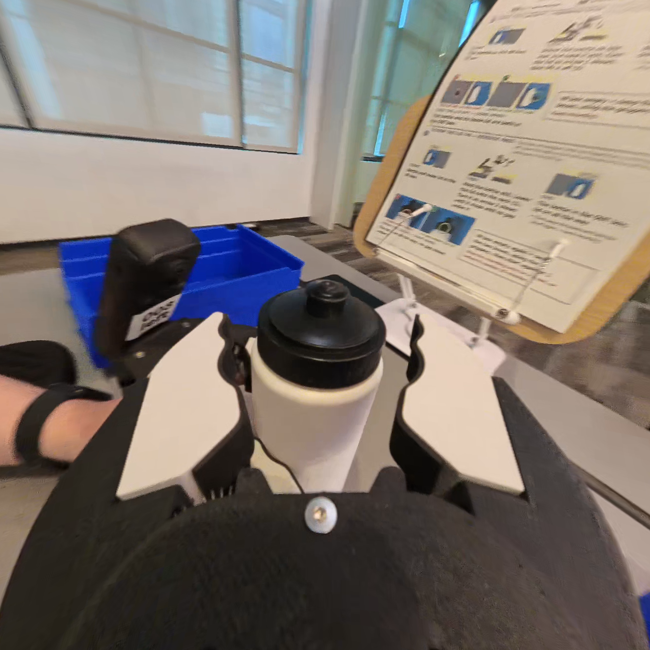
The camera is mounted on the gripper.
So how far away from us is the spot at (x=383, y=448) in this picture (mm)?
308 mm
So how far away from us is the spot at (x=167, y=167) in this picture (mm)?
2372 mm
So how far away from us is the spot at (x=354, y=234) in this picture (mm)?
462 mm
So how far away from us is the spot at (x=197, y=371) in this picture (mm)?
89 mm
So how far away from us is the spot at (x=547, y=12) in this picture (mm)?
317 mm
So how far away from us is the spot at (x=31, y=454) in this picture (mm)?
218 mm
